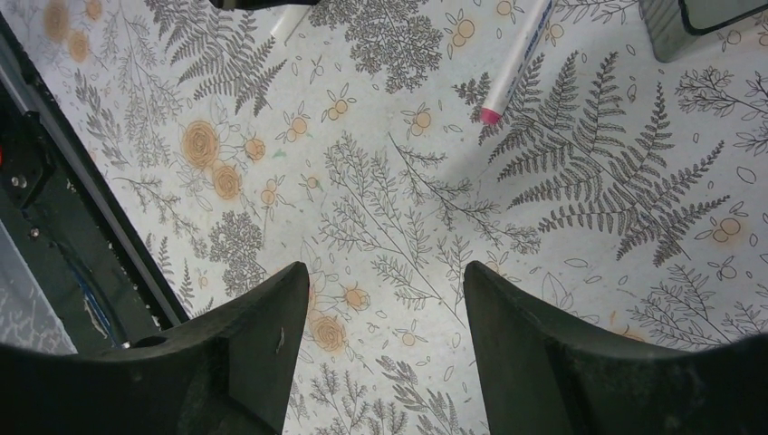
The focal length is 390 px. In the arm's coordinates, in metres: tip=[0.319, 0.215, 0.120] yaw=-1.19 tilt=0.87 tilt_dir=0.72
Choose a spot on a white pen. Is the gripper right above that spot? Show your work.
White pen: pixel (532, 26)
Where the gripper would land: (452, 237)
Offset right in the picture ≈ 0.048 m
Offset up in the picture ≈ 0.123 m
Picture right, in the arm's axes = (cos(yaw), sin(yaw)) = (cos(-1.19), sin(-1.19)) = (0.372, -0.928)
Picture up, in the arm's axes = (-sin(yaw), cos(yaw)) = (0.928, 0.372)
Move = offset right × picture right + offset up × picture up = 0.048 × (0.372, -0.928) + 0.123 × (0.928, 0.372) = (0.132, 0.001) m
Goal = tip + move = (0.319, 0.215) + (0.132, 0.001) = (0.451, 0.216) m
Length of the move = √(0.132² + 0.001²) = 0.132 m
Lined up (within 0.02 m)? 0.132 ≥ 0.02, so no
